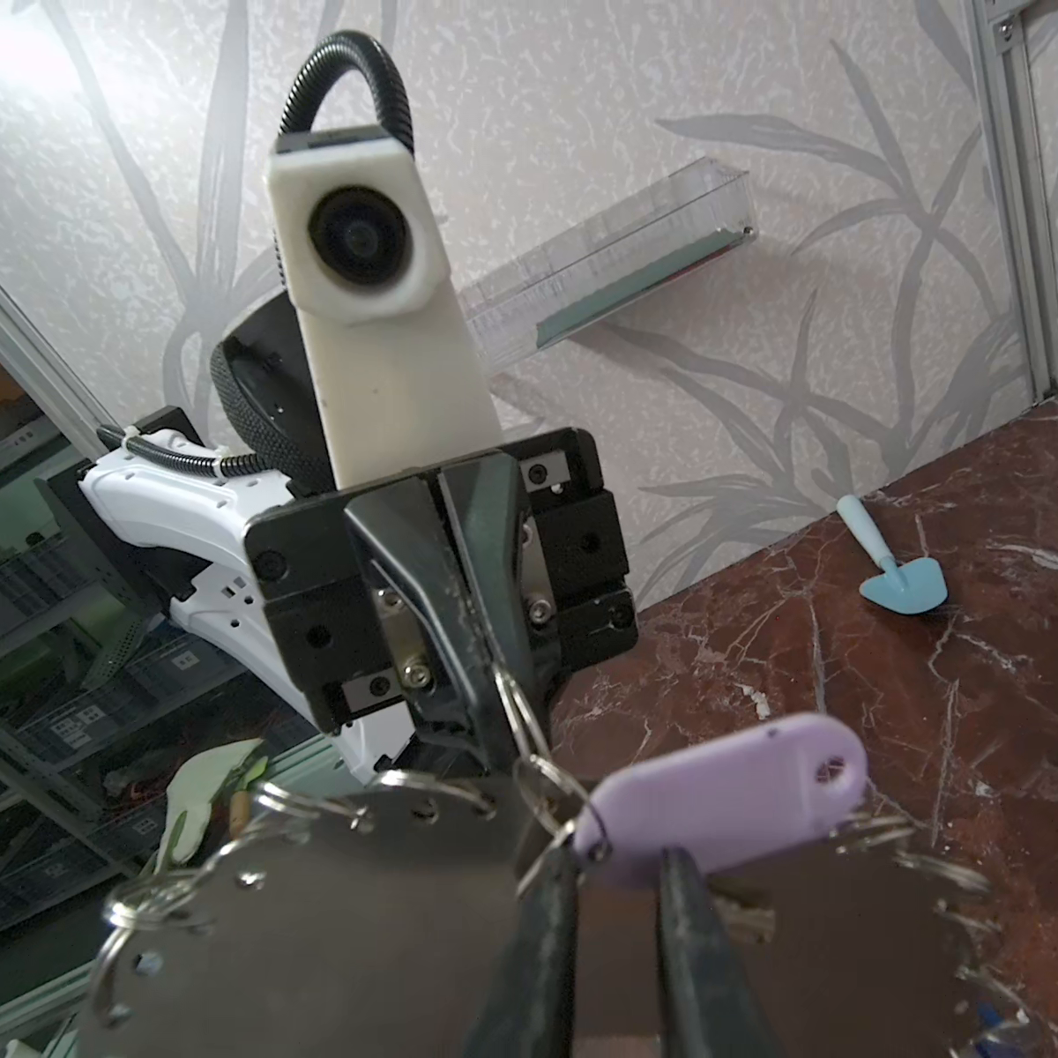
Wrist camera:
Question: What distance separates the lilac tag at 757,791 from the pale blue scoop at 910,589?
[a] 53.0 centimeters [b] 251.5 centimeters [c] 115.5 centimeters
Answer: [a] 53.0 centimeters

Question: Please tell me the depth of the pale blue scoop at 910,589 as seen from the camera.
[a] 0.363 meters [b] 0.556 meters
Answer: [b] 0.556 meters

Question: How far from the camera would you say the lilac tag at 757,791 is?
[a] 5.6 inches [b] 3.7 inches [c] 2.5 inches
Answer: [b] 3.7 inches

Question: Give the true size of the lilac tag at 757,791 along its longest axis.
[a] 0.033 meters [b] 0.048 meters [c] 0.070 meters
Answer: [b] 0.048 meters

